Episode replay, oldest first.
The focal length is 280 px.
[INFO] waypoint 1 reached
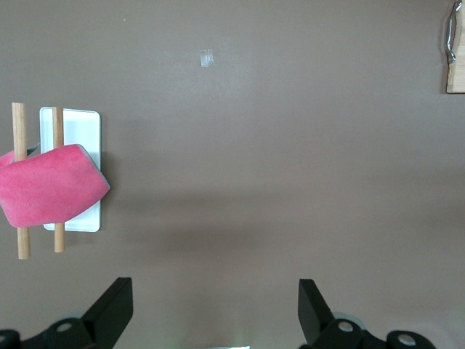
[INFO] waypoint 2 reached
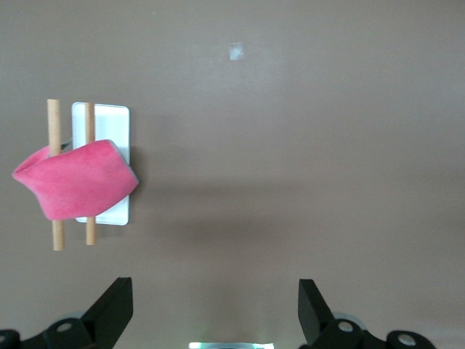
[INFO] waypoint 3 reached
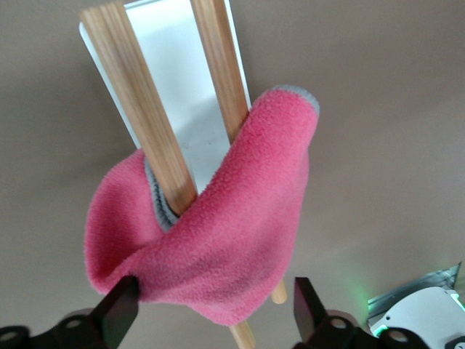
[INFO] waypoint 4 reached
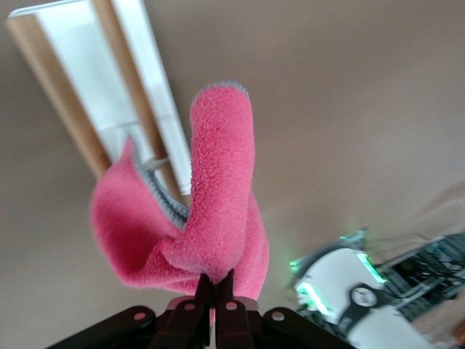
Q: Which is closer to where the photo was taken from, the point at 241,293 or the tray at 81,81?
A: The point at 241,293, by the look of it.
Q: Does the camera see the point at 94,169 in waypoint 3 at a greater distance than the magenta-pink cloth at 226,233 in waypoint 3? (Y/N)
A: Y.
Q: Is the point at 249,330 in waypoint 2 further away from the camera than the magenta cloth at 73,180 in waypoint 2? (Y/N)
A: Y.
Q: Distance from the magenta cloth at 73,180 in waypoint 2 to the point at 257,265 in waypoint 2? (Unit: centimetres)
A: I'd say 39.7 cm.
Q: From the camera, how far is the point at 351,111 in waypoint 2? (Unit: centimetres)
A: I'd estimate 54.8 cm.
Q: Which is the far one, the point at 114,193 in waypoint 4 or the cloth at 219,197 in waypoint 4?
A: The point at 114,193 in waypoint 4.
